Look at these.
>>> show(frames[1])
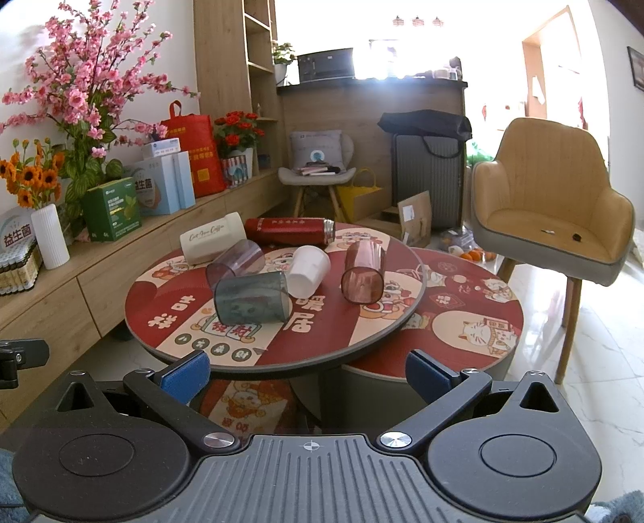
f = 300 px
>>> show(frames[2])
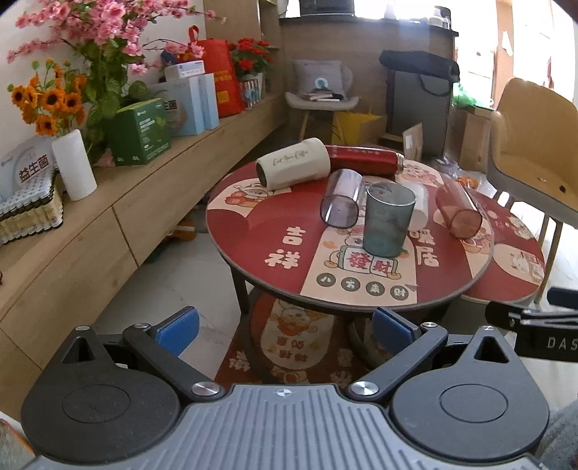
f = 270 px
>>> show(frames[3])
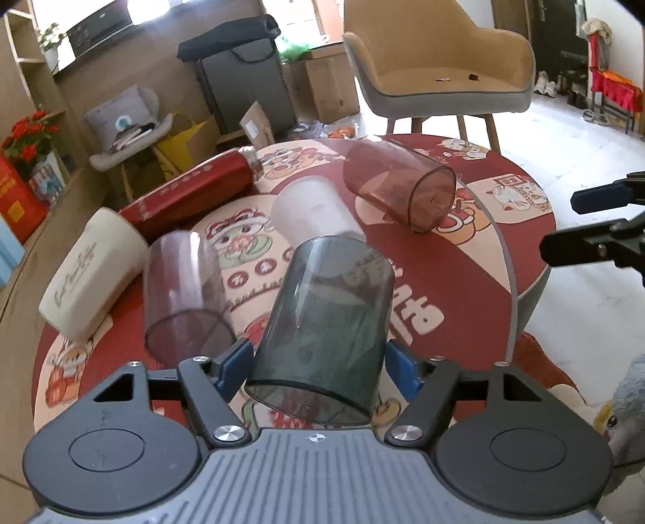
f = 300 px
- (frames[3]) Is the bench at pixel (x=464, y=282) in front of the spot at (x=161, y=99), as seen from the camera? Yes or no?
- Yes.
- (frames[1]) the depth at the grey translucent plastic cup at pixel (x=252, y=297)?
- 388mm from the camera.
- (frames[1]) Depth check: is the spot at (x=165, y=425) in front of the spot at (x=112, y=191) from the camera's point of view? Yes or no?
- Yes.
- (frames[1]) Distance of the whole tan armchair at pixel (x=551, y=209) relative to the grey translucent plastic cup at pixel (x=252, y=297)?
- Straight line: 1084mm.
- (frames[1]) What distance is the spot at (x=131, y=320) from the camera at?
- Roughly 425mm from the viewpoint.
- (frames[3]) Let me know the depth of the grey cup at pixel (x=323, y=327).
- Close to 126mm.
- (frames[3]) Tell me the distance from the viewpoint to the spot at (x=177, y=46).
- Looks like 1231mm.
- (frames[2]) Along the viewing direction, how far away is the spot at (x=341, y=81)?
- 1608mm from the camera.
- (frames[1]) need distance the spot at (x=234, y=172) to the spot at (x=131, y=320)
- Just about 1204mm.
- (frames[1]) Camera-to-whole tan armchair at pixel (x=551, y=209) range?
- 813mm from the camera.
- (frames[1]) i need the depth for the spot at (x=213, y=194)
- Somewhere near 1346mm.
